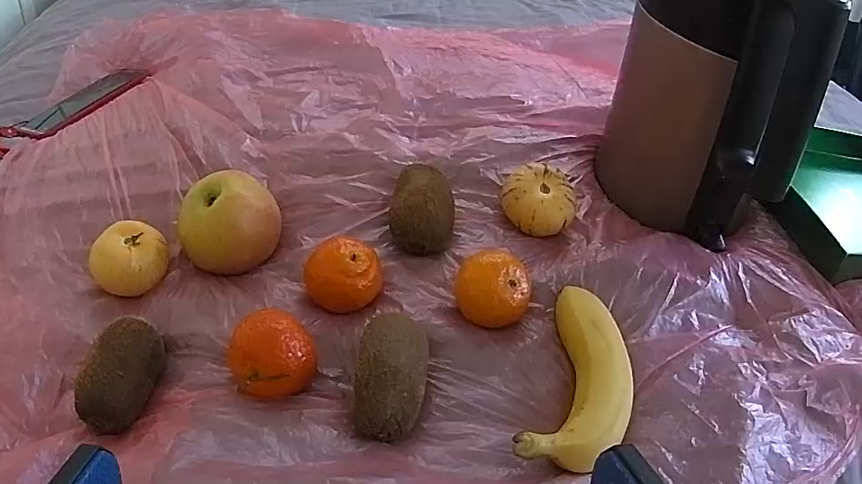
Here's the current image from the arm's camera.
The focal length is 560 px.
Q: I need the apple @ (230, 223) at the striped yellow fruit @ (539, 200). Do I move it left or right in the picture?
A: right
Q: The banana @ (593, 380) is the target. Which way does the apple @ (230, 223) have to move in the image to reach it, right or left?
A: right
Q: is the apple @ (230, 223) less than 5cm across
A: No
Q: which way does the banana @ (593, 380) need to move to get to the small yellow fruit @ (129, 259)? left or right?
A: left
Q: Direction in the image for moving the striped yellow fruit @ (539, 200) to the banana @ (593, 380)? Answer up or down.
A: down
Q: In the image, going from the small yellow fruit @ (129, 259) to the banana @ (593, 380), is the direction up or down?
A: down
